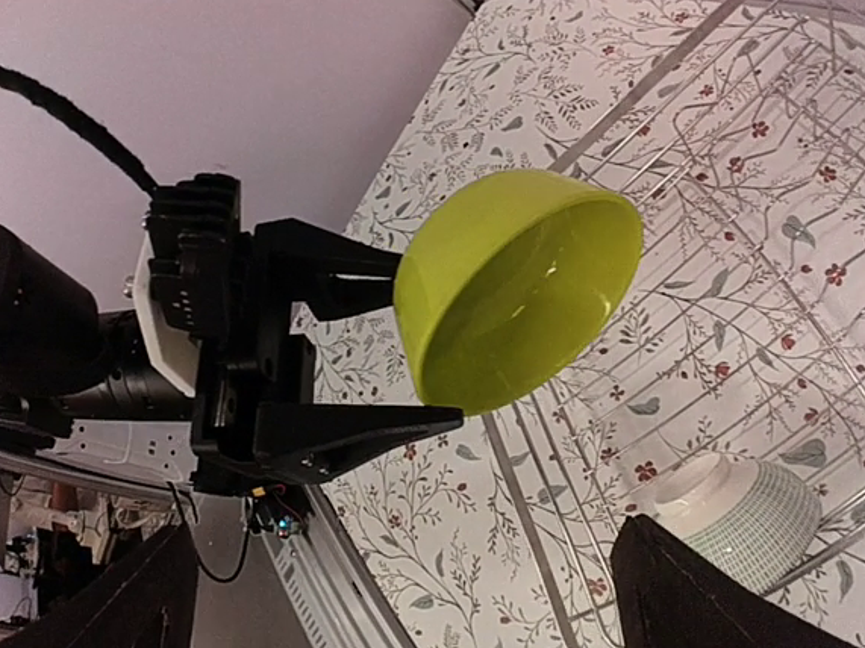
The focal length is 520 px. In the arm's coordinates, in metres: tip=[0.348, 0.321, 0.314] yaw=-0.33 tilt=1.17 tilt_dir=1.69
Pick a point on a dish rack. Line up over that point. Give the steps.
Dish rack: pixel (736, 350)
Where the gripper would land: (728, 522)
Gap right in the image ≈ 0.034 m
Gap up in the image ≈ 0.117 m
Image right, in the arm's axes = (cos(yaw), sin(yaw)) = (cos(-0.33), sin(-0.33)) = (0.946, -0.324)
Image up, in the arm's axes = (-sin(yaw), cos(yaw)) = (0.324, 0.946)
Move = gap right * image right + gap up * image up = 0.034 * (0.946, -0.324) + 0.117 * (0.324, 0.946) = (0.070, 0.100) m
Target = tip + move = (0.348, 0.321) + (0.070, 0.100) = (0.418, 0.421) m
Distance to move = sqrt(0.070^2 + 0.100^2) = 0.122 m
Lined up before moving (within 0.02 m)? 0.122 >= 0.02, so no
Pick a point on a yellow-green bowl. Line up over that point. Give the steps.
Yellow-green bowl: pixel (514, 274)
Where the gripper would land: (728, 522)
Gap right in the image ≈ -0.023 m
Gap up in the image ≈ 0.117 m
Image right, in the arm's axes = (cos(yaw), sin(yaw)) = (cos(-0.33), sin(-0.33)) = (0.946, -0.324)
Image up, in the arm's axes = (-sin(yaw), cos(yaw)) = (0.324, 0.946)
Move = gap right * image right + gap up * image up = -0.023 * (0.946, -0.324) + 0.117 * (0.324, 0.946) = (0.016, 0.118) m
Target = tip + move = (0.348, 0.321) + (0.016, 0.118) = (0.364, 0.439) m
Distance to move = sqrt(0.016^2 + 0.118^2) = 0.119 m
Lined up before moving (within 0.02 m)? 0.119 >= 0.02, so no
